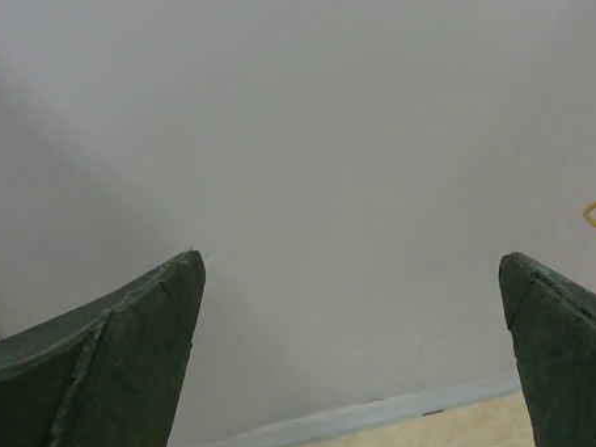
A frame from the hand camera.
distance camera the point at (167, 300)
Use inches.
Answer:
4.9 in.
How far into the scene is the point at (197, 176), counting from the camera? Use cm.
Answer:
52.5 cm.
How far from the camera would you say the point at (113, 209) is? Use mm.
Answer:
540 mm.
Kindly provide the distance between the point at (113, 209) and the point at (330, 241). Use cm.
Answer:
22.6 cm.
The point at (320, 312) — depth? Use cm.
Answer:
59.5 cm.
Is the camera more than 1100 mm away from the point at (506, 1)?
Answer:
Nope.
